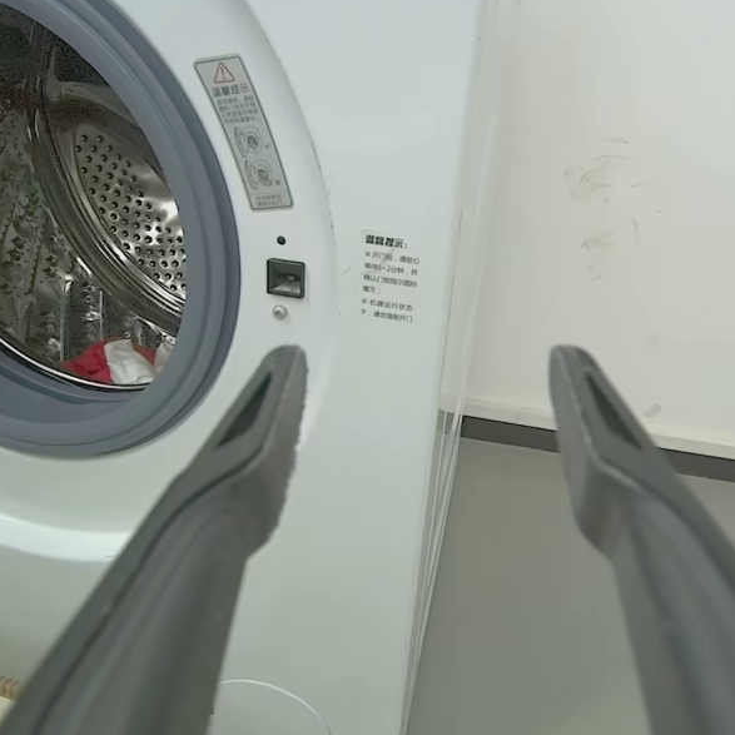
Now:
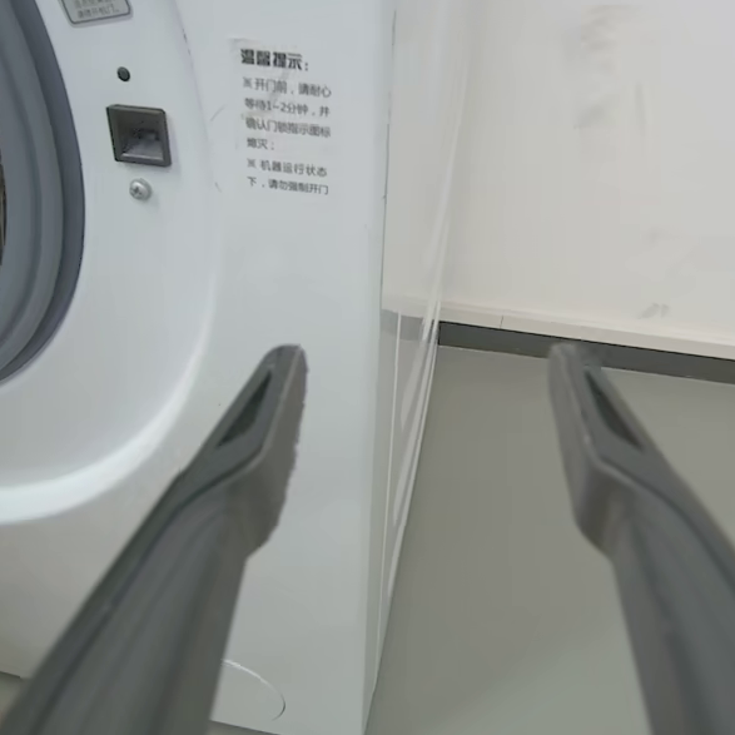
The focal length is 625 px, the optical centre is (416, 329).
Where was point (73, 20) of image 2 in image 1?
[253, 207]
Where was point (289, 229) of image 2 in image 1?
[384, 343]
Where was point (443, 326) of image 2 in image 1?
[468, 418]
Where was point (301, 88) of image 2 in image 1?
[401, 258]
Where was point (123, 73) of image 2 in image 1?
[281, 239]
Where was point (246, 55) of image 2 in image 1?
[369, 238]
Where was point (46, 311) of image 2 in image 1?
[193, 392]
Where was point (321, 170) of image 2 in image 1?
[408, 307]
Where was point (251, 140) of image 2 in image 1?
[365, 287]
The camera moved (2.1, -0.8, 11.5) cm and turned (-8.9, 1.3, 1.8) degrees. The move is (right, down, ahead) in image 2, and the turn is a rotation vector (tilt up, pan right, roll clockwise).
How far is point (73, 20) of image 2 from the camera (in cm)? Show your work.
Same point in image 1: (253, 207)
Lens distortion: small
Without the rotation = (253, 207) rotated by (8.9, -1.3, -1.8) degrees = (225, 107)
Disparity in x = 225 - 73 = 152 px
Pixels from centre = 225 - 416 = -191 px
Depth = (focal length * move right - pixels from centre * move ahead) / disparity = (625 * 2.1 - (-191) * 11.5) / 152 = (1312.5 - (-2196.5)) / 152 = 3509 / 152 = 23.1 cm
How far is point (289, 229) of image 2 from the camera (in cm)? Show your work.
Same point in image 1: (384, 343)
Lens distortion: small
Without the rotation = (384, 343) rotated by (8.9, -1.3, -1.8) degrees = (368, 247)
Disparity in x = 368 - 289 = 79 px
Pixels from centre = 368 - 416 = -48 px
Depth = (focal length * move right - pixels from centre * move ahead) / disparity = (625 * 2.1 - (-48) * 11.5) / 79 = (1312.5 - (-552)) / 79 = 1864.5 / 79 = 23.6 cm
